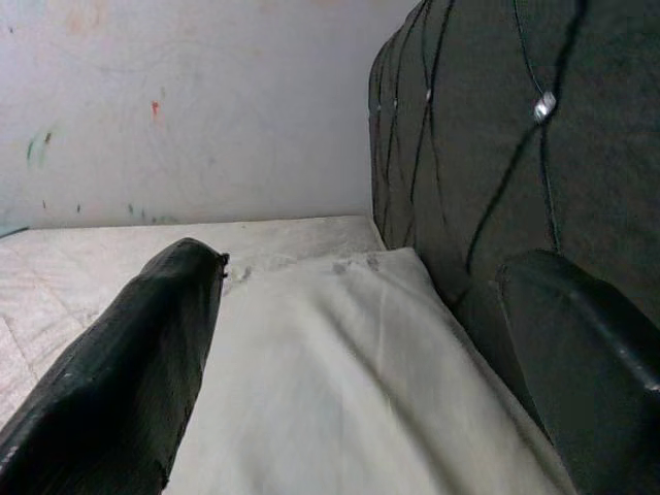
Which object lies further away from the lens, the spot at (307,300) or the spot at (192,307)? the spot at (307,300)
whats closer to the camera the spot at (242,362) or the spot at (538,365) the spot at (538,365)
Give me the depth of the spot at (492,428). 21.9 centimeters
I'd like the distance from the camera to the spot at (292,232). 121.0 centimeters
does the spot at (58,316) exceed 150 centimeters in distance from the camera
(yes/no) no
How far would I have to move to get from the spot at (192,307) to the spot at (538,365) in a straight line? 6.9 centimeters
